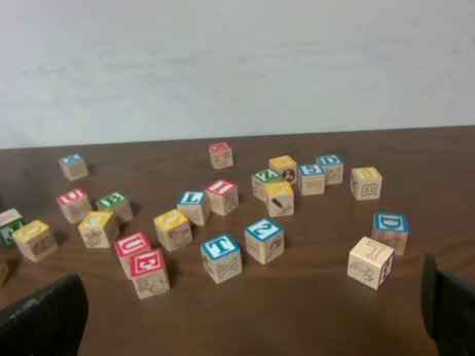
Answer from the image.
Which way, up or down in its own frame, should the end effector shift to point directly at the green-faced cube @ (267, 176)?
In the gripper frame, pointing straight at the green-faced cube @ (267, 176) requires the gripper to move down.
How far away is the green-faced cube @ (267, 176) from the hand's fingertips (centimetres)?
It measures 33.8 cm.
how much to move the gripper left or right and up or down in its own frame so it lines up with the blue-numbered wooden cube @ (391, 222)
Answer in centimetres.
Go 13.9 cm to the right and 10.3 cm down.
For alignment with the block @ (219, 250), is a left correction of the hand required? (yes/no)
Yes.
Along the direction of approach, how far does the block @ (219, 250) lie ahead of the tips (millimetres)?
About 191 mm.
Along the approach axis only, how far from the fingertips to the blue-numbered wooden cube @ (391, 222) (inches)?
Around 8.6 in to go.
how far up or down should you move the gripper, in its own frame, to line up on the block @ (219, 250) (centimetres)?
For the arm to point straight at the block @ (219, 250), its up/down shift in the end effector's frame is 11.8 cm down.
